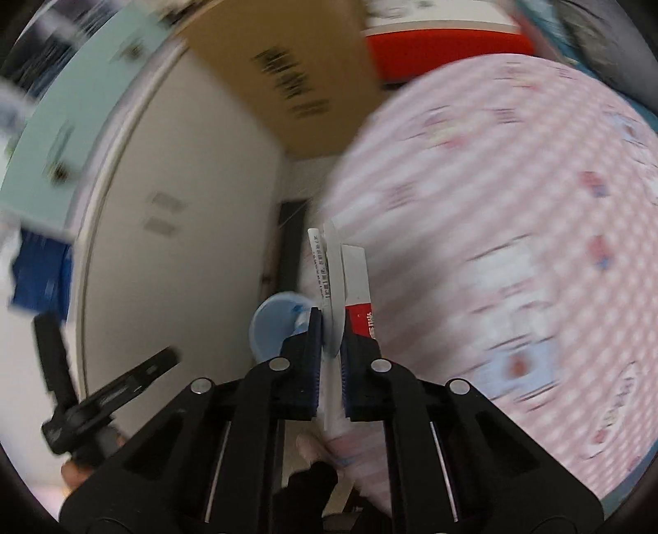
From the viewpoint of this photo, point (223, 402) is 0.064 m away.
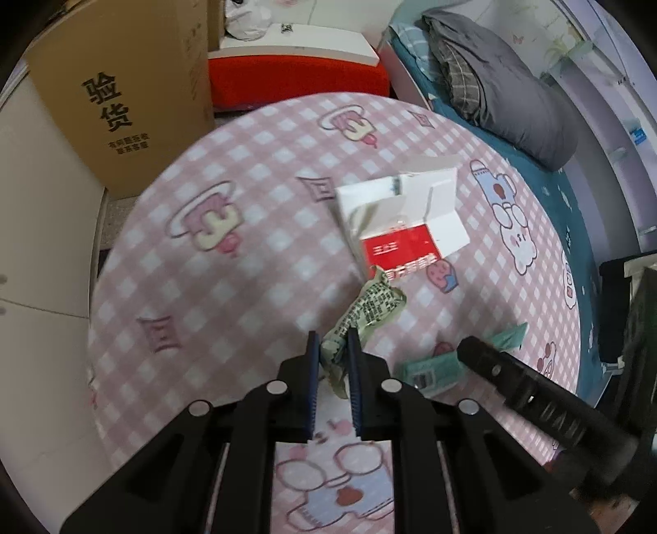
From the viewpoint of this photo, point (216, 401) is 0.125 m away.
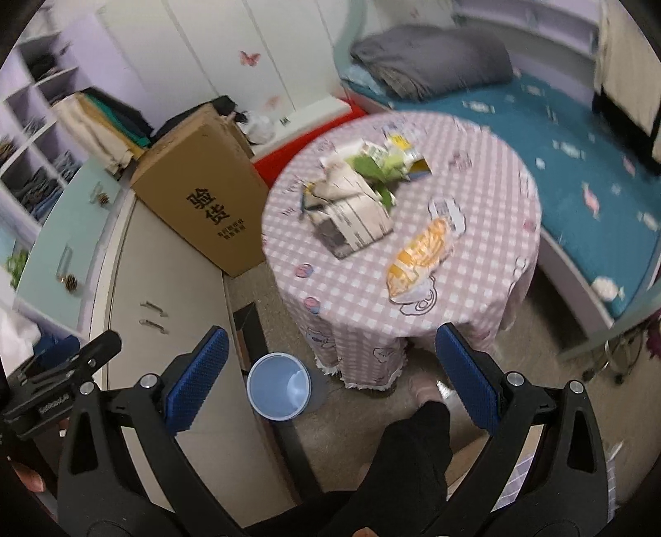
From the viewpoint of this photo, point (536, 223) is 0.328 m away.
